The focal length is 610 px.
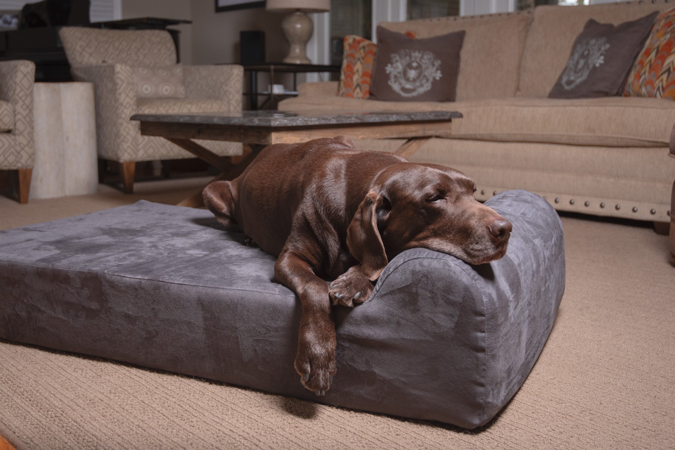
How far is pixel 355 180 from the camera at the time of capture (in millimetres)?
1347

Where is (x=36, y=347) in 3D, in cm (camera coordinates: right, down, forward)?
(-81, 33, 162)

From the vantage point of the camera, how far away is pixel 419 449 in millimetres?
1138

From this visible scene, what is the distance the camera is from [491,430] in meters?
1.21

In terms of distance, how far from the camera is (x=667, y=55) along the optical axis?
10.2ft

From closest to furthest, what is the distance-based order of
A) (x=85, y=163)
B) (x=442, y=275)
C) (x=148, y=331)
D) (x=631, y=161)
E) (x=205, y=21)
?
(x=442, y=275), (x=148, y=331), (x=631, y=161), (x=85, y=163), (x=205, y=21)

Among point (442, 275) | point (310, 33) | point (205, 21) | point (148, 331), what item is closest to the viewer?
point (442, 275)

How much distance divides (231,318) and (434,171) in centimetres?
55

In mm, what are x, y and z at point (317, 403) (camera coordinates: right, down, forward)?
(-43, 389, 1321)

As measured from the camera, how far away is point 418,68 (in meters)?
4.22

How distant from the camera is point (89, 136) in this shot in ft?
12.8

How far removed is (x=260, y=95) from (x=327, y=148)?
497cm

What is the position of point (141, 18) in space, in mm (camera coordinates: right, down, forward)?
(-1955, -2064, 6035)

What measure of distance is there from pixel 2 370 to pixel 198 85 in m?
3.44

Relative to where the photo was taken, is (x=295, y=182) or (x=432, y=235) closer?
(x=432, y=235)

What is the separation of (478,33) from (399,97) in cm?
75

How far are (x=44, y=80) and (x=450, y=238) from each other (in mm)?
4758

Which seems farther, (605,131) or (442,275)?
(605,131)

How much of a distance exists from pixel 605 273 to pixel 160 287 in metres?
1.66

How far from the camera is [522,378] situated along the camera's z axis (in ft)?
4.40

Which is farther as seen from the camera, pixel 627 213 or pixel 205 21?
pixel 205 21

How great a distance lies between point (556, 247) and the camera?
1627 millimetres

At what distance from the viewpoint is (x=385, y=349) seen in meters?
1.22
